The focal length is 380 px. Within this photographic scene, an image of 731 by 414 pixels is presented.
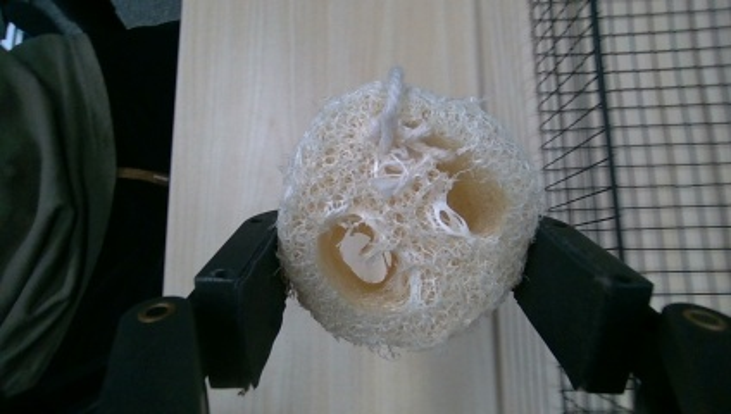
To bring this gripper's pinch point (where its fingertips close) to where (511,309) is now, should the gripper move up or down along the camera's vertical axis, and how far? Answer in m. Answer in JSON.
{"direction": "down", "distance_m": 0.056}

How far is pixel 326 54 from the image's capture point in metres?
0.261

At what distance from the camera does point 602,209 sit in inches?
9.14

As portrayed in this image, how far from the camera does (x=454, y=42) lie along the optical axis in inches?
10.10

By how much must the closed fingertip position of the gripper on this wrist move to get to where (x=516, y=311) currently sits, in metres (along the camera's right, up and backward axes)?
(0.083, -0.057, -0.114)

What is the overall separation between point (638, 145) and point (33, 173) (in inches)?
17.14

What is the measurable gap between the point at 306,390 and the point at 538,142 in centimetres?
21.4

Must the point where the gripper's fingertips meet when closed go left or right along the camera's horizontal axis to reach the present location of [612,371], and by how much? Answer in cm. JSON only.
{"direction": "right", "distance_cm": 3.7}

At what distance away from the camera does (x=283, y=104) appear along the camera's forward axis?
0.844 feet

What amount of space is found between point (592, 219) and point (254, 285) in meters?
0.229

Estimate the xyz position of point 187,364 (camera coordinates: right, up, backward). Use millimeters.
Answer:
(-25, -22, -52)

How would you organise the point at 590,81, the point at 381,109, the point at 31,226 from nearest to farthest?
the point at 381,109
the point at 590,81
the point at 31,226

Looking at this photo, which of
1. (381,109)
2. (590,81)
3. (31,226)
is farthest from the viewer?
(31,226)

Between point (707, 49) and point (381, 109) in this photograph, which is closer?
point (381, 109)

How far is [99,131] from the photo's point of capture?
0.342 metres

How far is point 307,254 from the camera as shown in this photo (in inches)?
2.81

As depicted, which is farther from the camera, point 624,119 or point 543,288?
point 624,119

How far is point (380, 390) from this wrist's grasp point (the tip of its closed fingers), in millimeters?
153

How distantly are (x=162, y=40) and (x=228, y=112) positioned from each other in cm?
20.2

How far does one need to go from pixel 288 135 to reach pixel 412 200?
0.199 metres

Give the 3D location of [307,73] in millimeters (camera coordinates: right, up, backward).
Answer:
(-40, 92, -259)

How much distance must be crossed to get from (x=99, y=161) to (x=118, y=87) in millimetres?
79

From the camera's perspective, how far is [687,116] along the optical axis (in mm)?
238

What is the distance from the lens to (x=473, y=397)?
22.1 centimetres

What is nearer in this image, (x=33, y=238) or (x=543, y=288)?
(x=543, y=288)

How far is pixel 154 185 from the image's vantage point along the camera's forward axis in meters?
0.369

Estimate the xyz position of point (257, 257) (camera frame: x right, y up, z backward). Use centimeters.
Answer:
(-2.1, -1.0, -7.4)
